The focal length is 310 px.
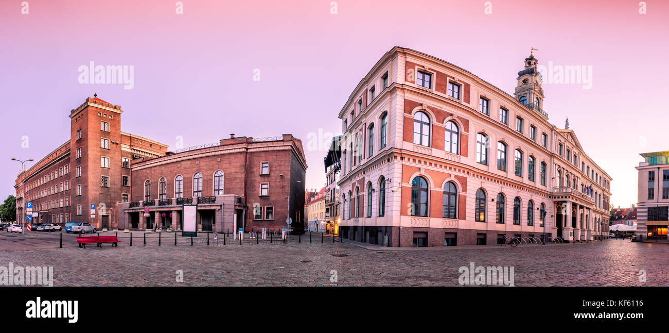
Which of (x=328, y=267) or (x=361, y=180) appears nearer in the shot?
(x=328, y=267)

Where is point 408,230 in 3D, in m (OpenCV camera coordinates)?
(5.33, 4.59, 22.73)

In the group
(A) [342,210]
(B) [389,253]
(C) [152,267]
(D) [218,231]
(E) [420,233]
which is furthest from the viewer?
(D) [218,231]

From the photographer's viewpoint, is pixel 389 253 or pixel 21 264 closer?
pixel 21 264

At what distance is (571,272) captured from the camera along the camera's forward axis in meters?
11.5

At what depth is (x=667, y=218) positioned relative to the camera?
2130 inches

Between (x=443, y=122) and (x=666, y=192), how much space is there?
58258mm

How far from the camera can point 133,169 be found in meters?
62.8

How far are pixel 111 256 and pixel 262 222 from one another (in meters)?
30.7

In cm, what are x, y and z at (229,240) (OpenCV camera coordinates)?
(-929, 656, 2780)

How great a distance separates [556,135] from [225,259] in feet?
142

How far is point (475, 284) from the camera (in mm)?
8945

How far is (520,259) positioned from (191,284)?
610 inches

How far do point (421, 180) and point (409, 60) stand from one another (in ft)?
30.4

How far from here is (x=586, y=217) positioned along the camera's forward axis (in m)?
49.9

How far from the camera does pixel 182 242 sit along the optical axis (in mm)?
26047

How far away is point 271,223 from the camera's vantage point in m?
45.2

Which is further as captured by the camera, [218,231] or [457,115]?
[218,231]

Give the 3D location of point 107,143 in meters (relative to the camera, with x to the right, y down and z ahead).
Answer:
(-43.61, -4.49, 60.44)

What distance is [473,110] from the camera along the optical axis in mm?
27031

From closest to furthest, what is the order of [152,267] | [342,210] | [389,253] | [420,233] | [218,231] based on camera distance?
1. [152,267]
2. [389,253]
3. [420,233]
4. [342,210]
5. [218,231]

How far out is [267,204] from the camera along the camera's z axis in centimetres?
4628
